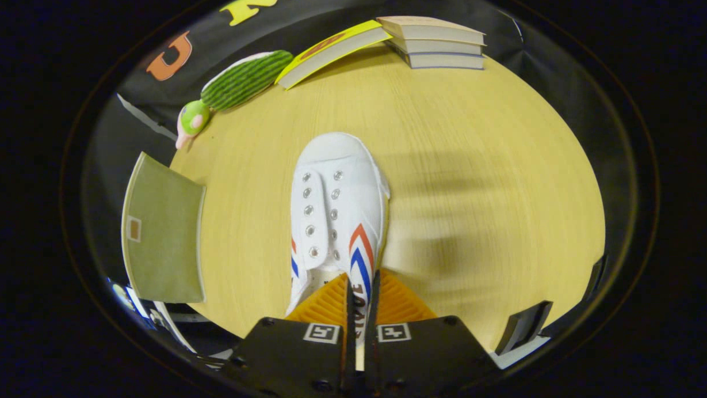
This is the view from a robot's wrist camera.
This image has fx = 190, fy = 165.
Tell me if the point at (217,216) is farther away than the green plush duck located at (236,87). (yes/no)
no
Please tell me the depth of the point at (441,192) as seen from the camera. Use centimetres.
17.7 centimetres
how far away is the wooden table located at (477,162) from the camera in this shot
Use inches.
7.0 inches
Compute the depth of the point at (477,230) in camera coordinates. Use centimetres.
15.3 centimetres
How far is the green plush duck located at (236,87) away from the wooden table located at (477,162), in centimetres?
54.9 centimetres
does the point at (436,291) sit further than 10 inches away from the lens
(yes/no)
no
